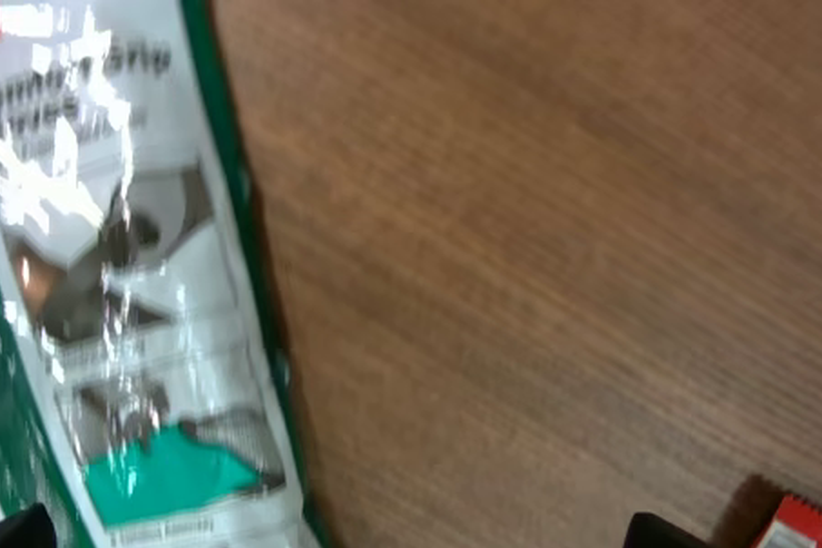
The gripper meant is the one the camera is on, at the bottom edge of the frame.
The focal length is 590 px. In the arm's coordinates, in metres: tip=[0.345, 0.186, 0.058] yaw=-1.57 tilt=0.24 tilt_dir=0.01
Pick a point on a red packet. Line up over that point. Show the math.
Red packet: pixel (804, 545)
Where the gripper would land: (338, 404)
Error right in the picture ≈ 0.125 m
Error up in the picture ≈ -0.036 m
Picture right, in the arm's axes = (cos(yaw), sin(yaw)) = (cos(-1.57), sin(-1.57)) = (0.001, -1.000)
Picture up, in the arm's axes = (-sin(yaw), cos(yaw)) = (1.000, 0.001)
Move = error right × picture right + error up × picture up = 0.125 × (0.001, -1.000) + (-0.036) × (1.000, 0.001) = (-0.036, -0.125) m
New position = tip + move = (0.345, 0.186) + (-0.036, -0.125) = (0.309, 0.061) m
Distance to move = √((-0.036)² + (-0.125)²) = 0.130 m
Already lined up (within 0.02 m)? 0.130 ≥ 0.02, so no
